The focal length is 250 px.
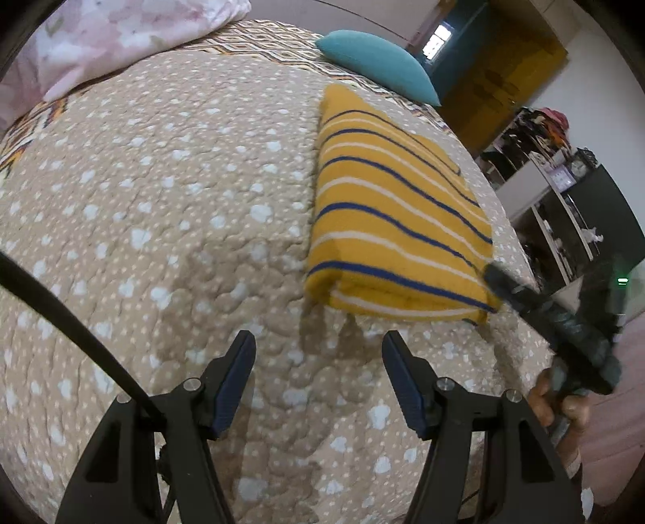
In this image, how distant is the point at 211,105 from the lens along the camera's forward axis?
0.773 feet

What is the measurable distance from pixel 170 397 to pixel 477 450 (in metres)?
0.252

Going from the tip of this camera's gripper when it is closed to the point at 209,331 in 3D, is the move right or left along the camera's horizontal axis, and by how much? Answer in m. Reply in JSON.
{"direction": "left", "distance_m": 0.064}

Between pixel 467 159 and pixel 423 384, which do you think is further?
pixel 467 159

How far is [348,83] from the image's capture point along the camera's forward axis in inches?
18.12

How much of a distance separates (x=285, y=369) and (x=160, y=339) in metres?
0.076

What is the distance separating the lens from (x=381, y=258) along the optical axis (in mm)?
146

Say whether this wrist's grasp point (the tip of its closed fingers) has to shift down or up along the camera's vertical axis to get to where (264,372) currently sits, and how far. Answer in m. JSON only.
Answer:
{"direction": "down", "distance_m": 0.025}

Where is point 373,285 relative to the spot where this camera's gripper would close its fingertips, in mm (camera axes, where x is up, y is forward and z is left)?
(25, 17, -33)

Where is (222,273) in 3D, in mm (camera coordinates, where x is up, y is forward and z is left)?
(-2, 154, 63)

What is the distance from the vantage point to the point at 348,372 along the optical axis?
5.94 inches

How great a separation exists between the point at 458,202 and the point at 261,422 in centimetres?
25.0

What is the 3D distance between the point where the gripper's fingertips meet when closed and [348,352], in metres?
0.040

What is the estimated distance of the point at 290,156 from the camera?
232 mm

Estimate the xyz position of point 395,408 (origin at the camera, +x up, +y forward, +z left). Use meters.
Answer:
(-0.096, 0.148, -0.053)

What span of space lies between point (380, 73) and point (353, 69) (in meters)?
0.080

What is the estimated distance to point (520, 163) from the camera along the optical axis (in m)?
1.411

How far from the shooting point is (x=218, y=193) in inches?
7.13

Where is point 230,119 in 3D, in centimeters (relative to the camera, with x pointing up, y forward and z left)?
(17.3, 23.4, 10.1)

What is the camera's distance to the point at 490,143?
1.806 meters

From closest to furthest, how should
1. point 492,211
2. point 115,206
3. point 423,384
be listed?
point 423,384, point 115,206, point 492,211

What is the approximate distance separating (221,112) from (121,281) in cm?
22.5

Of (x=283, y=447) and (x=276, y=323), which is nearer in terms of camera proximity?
(x=283, y=447)

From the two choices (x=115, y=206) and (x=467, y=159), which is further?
(x=467, y=159)

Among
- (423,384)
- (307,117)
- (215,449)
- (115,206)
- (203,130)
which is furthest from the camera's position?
(307,117)

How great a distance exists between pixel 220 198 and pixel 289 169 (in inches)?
3.01

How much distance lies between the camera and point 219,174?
18.9 centimetres
